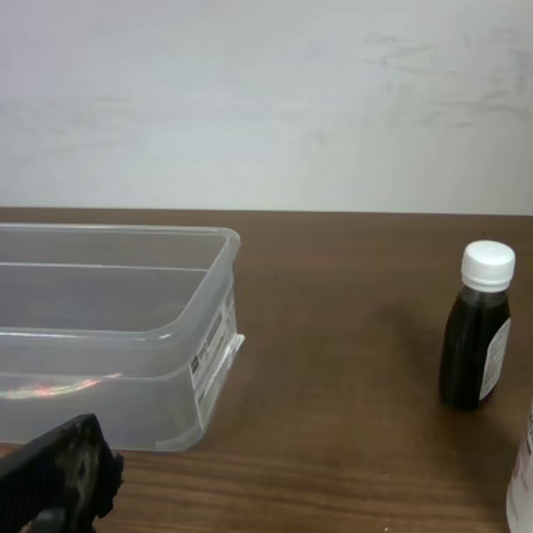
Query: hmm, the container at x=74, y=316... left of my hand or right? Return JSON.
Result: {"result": "left"}
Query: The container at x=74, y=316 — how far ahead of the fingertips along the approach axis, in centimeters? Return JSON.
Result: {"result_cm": 28}
